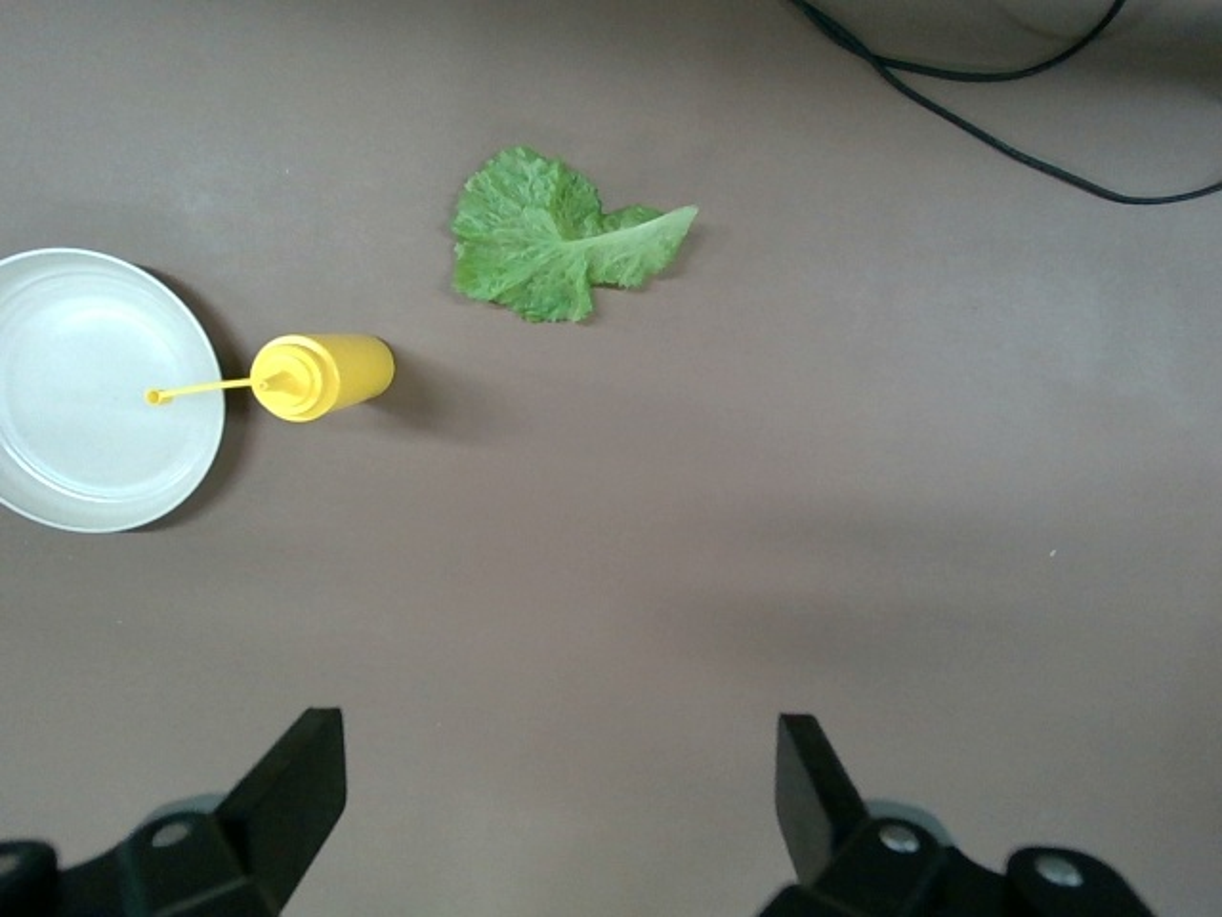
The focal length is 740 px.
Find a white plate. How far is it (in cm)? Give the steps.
Location: (96, 459)
Opposite edges: (112, 258), (112, 530)
Apparent size = 530 - 258 = 272 px
Actual size ≈ 19.3 cm
Distance = focal length · actual size / apparent size = 740 · 19.3 / 272 = 52.5 cm
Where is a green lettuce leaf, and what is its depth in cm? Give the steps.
Location: (531, 228)
Opposite edges: (456, 209), (649, 277)
Apparent size = √((649 - 456)² + (277 - 209)²) = 205 px
Actual size ≈ 14.3 cm
Distance = focal length · actual size / apparent size = 740 · 14.3 / 205 = 51.6 cm
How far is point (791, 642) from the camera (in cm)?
59.3
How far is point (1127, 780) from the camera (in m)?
0.625
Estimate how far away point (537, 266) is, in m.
0.521
